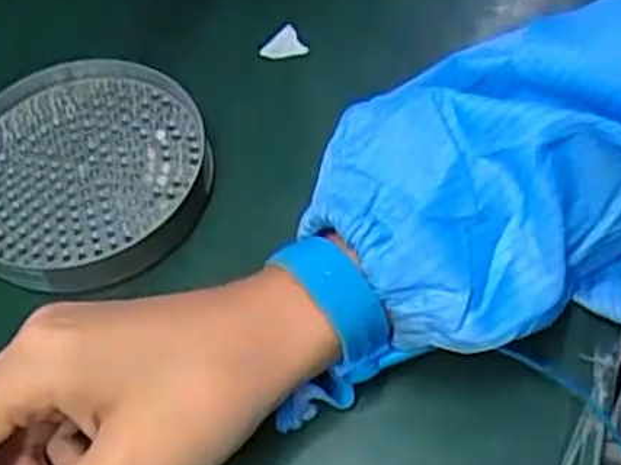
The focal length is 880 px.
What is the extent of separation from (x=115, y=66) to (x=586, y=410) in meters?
0.26

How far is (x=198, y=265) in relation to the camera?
1.268 feet

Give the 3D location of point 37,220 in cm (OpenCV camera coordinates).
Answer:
(-11.8, -0.5, 37.9)

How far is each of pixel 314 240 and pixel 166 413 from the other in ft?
0.28

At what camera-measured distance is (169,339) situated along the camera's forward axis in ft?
0.92

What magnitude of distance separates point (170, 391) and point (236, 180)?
0.15m

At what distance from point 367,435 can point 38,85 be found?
0.23 m

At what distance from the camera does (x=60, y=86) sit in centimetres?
41.8

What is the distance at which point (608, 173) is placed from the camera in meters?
0.31

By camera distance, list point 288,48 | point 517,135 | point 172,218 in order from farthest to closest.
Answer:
1. point 288,48
2. point 172,218
3. point 517,135

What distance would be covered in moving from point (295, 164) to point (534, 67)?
0.12 meters

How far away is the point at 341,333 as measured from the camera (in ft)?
0.98

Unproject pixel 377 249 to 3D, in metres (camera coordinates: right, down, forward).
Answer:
(0.023, 0.006, 0.297)

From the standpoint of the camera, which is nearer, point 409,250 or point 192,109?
point 409,250

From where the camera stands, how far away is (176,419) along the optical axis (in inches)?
10.78

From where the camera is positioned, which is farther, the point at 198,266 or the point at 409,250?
the point at 198,266

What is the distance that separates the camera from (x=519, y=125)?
303 mm

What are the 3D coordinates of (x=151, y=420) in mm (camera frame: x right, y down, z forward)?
(-49, 58, 272)

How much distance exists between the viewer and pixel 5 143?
40.5 cm

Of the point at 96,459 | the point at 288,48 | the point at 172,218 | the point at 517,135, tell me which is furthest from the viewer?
the point at 288,48

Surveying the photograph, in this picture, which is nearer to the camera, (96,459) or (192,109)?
(96,459)

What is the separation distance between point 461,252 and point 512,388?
0.07m

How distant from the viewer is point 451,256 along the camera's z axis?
297 mm
